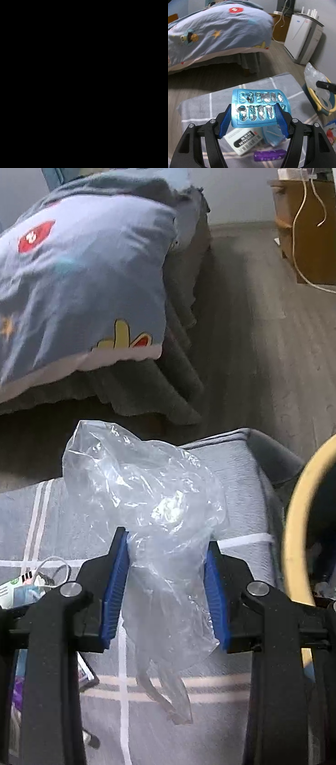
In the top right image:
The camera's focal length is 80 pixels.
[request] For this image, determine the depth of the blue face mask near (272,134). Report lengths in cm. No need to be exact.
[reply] 17
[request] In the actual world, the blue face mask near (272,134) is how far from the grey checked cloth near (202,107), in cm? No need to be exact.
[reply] 24
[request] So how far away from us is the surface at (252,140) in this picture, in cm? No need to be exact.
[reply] 17
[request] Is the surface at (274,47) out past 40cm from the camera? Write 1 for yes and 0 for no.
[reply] 1
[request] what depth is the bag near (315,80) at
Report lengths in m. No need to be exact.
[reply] 0.16
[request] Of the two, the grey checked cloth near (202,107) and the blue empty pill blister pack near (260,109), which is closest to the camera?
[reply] blue empty pill blister pack
